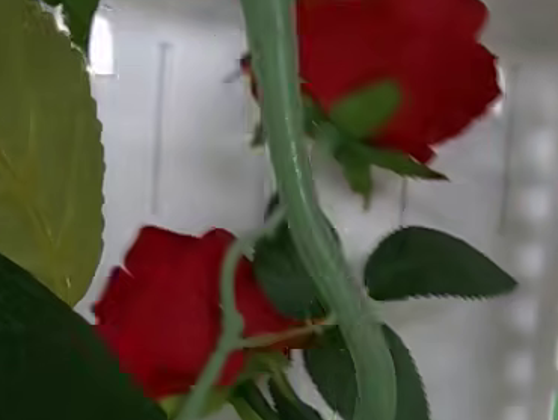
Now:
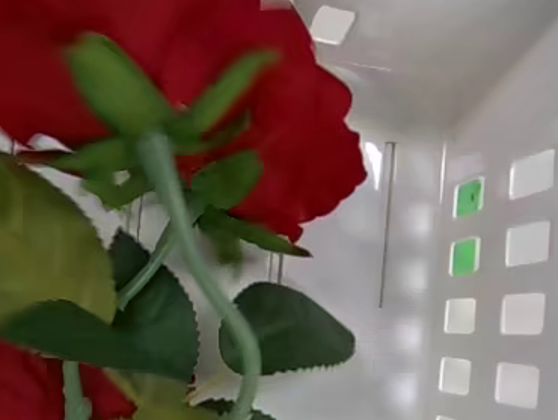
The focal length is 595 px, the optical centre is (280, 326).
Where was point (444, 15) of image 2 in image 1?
out of view
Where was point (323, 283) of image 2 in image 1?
[444, 213]
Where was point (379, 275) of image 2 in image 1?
[500, 203]
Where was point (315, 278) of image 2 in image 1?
[437, 209]
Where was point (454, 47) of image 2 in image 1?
out of view
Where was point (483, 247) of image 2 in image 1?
out of view
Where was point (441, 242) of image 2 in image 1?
out of view
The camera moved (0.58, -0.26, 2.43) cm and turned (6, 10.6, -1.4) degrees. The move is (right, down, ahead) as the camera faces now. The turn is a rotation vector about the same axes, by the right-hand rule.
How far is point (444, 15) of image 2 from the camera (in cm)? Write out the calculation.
Same point in image 1: out of view, so can't triangulate
Depth by eye ≈ 21.7 cm
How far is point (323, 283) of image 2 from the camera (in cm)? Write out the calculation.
Same point in image 1: (444, 213)
Lens distortion: small
Corrected for the turn = (444, 213) rotated by (-6, -10.6, 1.4) degrees = (330, 282)
Disparity in x = 330 - 323 = 7 px, too small to triangulate
Depth by eye ≈ 26.1 cm
